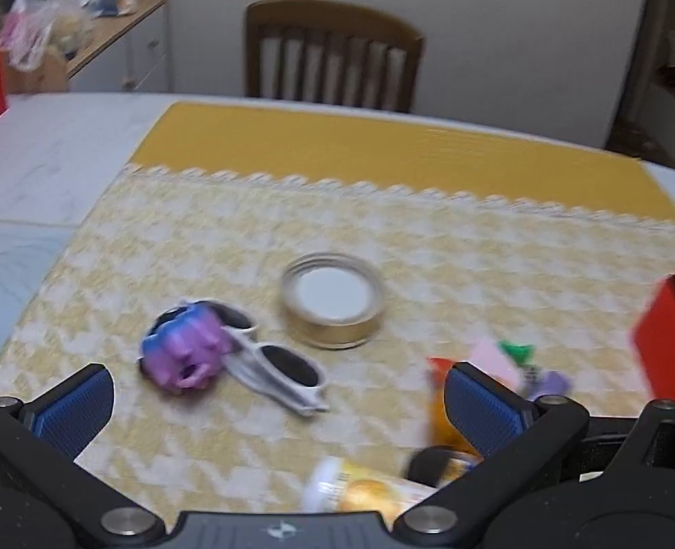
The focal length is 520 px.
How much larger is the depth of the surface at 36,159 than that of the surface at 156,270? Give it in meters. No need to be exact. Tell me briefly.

0.11 metres, approximately.

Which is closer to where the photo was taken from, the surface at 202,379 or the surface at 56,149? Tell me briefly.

That would be the surface at 202,379.

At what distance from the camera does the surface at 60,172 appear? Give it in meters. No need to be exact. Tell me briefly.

Estimated at 0.48 metres.

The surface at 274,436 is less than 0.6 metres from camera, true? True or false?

True

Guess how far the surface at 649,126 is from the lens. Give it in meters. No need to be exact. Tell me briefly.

Roughly 2.66 metres.

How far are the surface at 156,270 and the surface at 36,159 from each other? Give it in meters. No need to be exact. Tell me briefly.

Somewhere around 0.26 metres.

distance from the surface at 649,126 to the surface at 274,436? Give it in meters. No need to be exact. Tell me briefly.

About 3.24 metres, straight-line.

